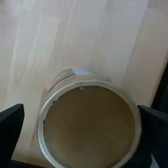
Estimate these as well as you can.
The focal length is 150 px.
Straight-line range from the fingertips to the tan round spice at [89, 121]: 26 millimetres.
